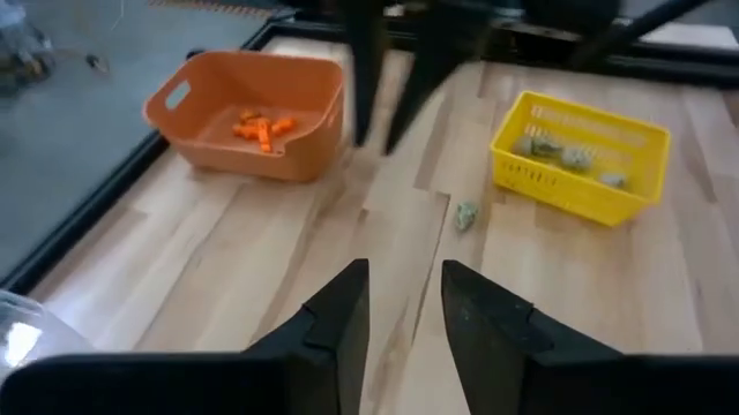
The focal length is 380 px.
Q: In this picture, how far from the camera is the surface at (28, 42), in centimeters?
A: 239.2 cm
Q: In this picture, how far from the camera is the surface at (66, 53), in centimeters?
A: 233.7 cm
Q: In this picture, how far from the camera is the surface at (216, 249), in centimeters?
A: 37.5 cm
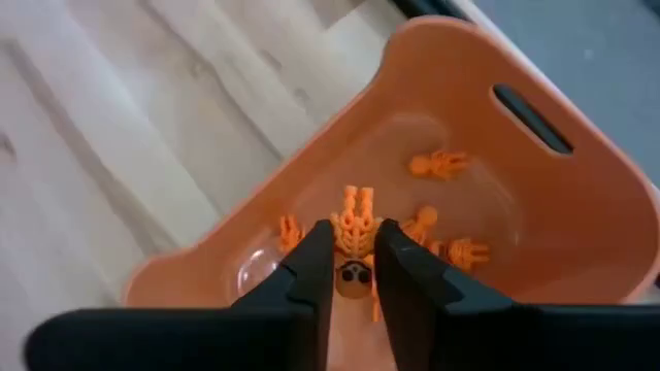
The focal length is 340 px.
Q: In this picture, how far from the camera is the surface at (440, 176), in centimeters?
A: 20.8 cm
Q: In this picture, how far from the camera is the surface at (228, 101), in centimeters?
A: 23.3 cm
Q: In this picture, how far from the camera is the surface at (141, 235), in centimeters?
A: 22.4 cm
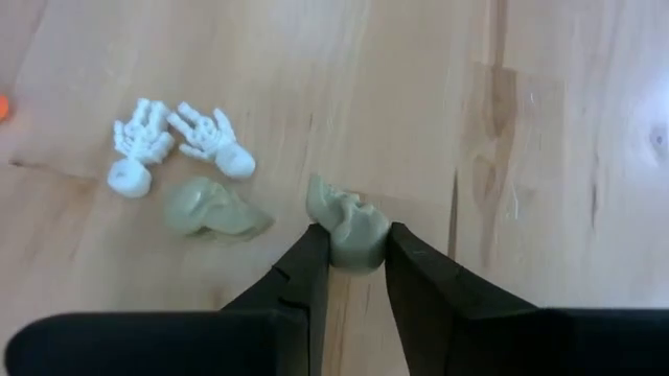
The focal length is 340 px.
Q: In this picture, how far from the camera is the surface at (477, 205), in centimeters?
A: 12.9 cm
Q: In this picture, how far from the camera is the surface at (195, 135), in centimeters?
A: 12.0 cm
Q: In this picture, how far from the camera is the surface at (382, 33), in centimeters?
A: 14.3 cm
